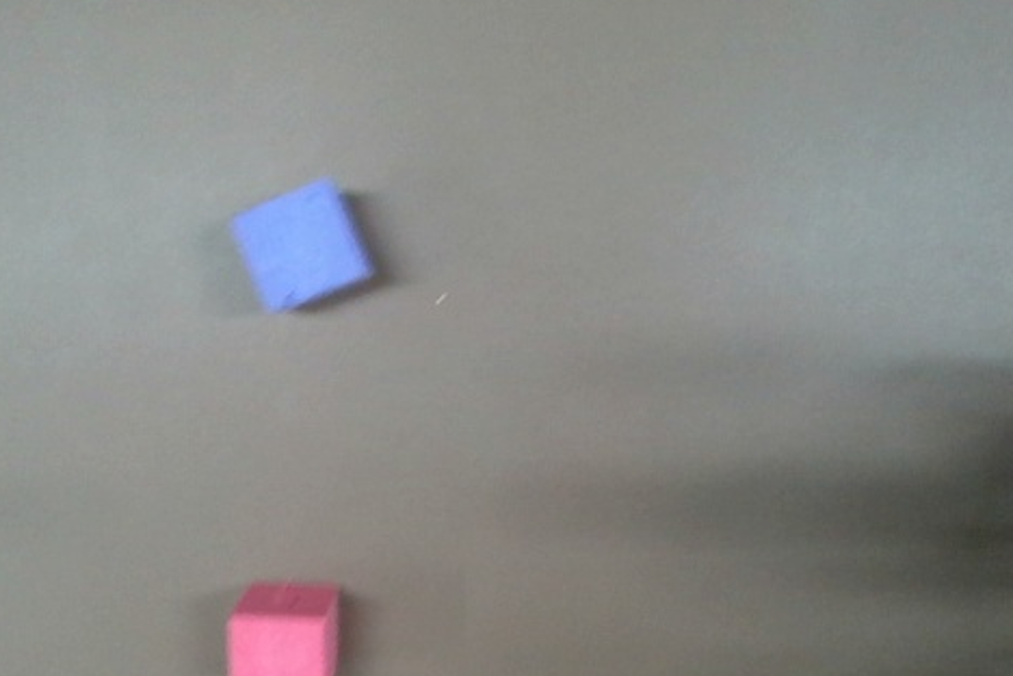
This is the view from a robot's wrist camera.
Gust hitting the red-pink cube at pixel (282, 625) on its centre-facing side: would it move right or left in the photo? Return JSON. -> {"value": "left"}
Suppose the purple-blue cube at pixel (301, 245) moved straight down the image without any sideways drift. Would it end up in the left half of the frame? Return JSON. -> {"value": "yes"}
